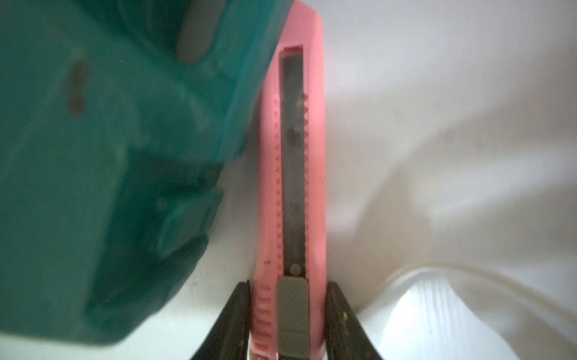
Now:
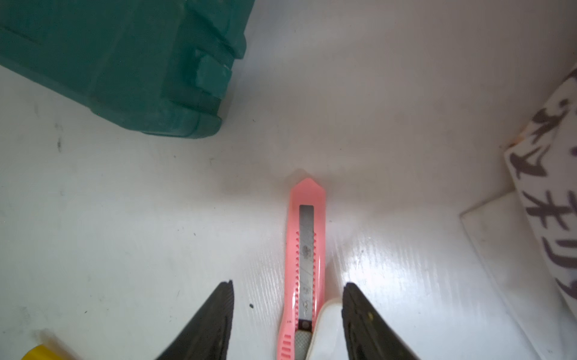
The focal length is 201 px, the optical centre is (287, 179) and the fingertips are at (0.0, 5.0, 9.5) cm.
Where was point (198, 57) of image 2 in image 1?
[161, 212]
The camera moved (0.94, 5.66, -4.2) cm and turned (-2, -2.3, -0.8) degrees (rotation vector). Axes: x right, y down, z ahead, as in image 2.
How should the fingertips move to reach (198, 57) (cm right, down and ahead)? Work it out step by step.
In image 1: (161, 212)
Lens distortion: small
With the camera's turn undone = (161, 212) rotated by (2, 2.3, 0.8) degrees = (172, 202)
Disparity in y = 202 - 57 = 145 px
Pixels from centre = 202 - 179 = 23 px
Depth = (focal length * move down - pixels from centre * move ahead) / disparity = (201 * 5.66 - 23 * (-4.2)) / 145 = (1137.66 - (-96.6)) / 145 = 1234.26 / 145 = 8.5 cm
Right of the camera ~ -3.8 cm
Down from the camera ~ -4.9 cm
Offset = (right, down, depth) - fingertips = (-3.8, -4.9, 8.5) - (0.0, 5.0, 9.5) = (-3.8, -9.9, -1.0) cm
Would closing now pinch that exact spot? no
